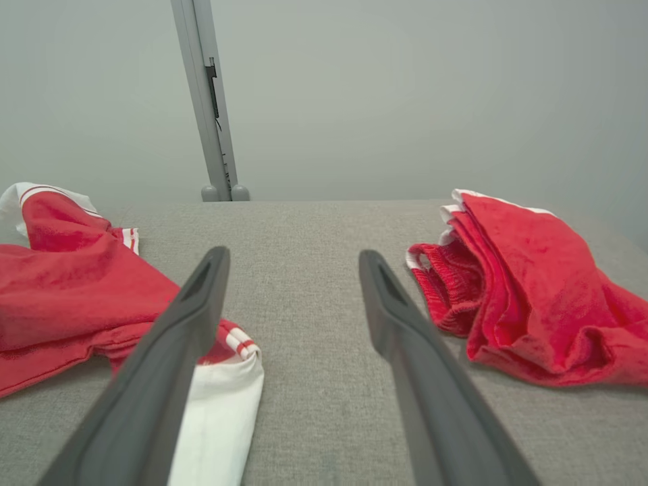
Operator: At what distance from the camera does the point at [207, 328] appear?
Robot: 8.0 cm
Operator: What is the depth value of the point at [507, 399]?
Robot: 21.0 cm
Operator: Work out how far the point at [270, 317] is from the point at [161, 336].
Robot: 18.9 cm
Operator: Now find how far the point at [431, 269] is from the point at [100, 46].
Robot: 68.1 cm
